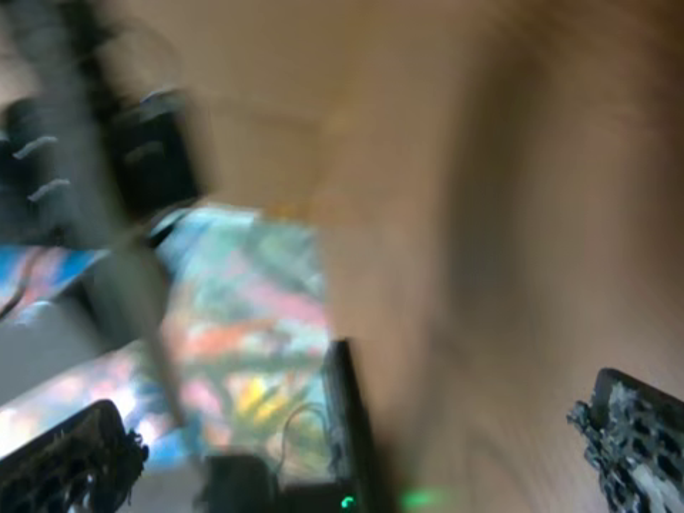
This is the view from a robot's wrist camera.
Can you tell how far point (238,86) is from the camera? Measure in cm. 75.8
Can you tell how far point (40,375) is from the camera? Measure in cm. 32.0
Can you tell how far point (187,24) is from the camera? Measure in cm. 69.0
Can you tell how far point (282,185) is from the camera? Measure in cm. 87.9
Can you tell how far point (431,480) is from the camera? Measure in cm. 36.4
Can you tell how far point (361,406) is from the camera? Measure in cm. 52.2
